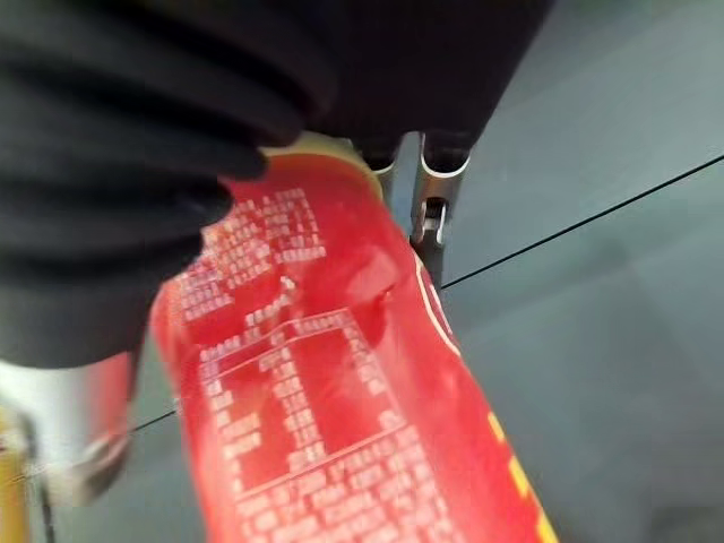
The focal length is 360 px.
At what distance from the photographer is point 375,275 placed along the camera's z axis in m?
0.085

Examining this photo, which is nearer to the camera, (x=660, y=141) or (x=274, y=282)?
(x=274, y=282)

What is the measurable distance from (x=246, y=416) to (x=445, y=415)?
41 millimetres

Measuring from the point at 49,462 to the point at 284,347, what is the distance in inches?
2.20

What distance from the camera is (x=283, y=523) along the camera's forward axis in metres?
0.065

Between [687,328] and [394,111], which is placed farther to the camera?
[687,328]

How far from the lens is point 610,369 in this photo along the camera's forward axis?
0.259 m

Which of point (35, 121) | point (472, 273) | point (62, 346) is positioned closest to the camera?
point (35, 121)

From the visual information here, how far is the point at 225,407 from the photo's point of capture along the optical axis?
74 millimetres

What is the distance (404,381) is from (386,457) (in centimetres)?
1.5

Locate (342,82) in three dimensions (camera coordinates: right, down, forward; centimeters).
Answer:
(0.0, -4.0, 6.8)

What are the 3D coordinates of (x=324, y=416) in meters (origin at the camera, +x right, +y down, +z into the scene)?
(-0.004, 0.025, 0.071)

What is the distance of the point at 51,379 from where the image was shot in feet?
0.221

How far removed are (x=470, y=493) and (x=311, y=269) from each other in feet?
0.185

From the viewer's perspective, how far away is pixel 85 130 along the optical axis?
0.044 meters

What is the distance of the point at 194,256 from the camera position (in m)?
0.067

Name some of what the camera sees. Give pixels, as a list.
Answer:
- red can (339,396)

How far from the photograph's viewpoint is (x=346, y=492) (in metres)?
0.066
